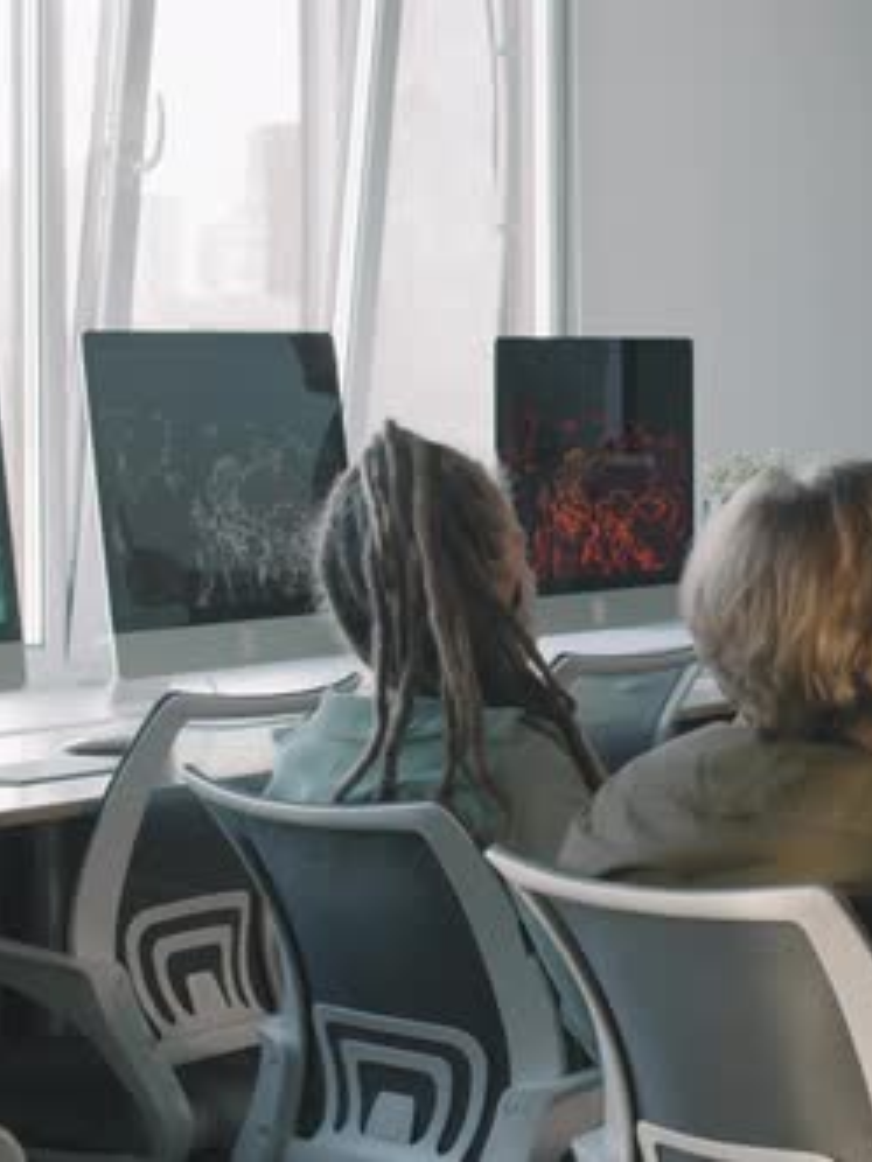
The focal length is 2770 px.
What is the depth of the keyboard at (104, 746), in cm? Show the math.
Opposite edges: (65, 751), (132, 744)
Real span ≈ 9.8 cm
Span in the image = √((132 - 65)² + (751 - 744)²) = 67 px
Distance = focal length · real span / span in the image = 2770 · 9.8 / 67 = 405.2 cm
